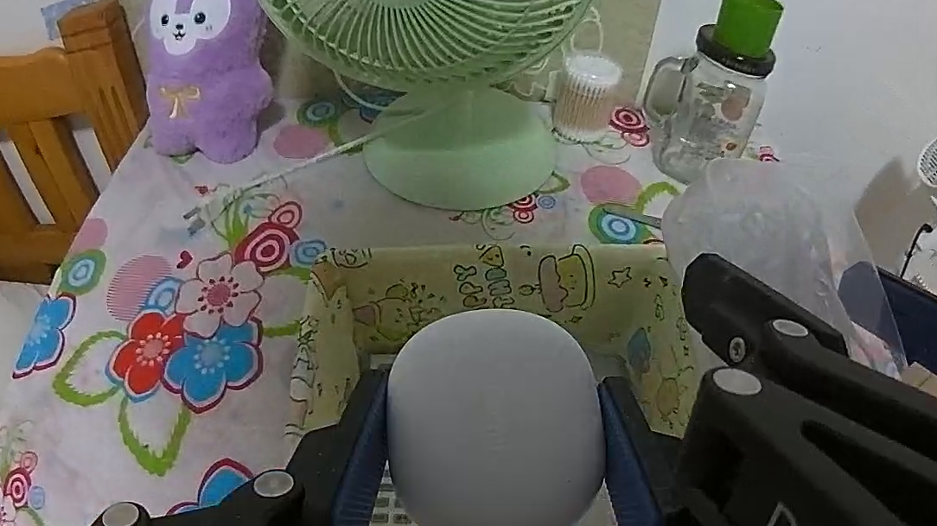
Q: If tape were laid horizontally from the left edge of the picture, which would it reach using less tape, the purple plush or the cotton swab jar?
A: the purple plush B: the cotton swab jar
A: A
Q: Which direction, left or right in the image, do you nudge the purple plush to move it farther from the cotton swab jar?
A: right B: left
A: B
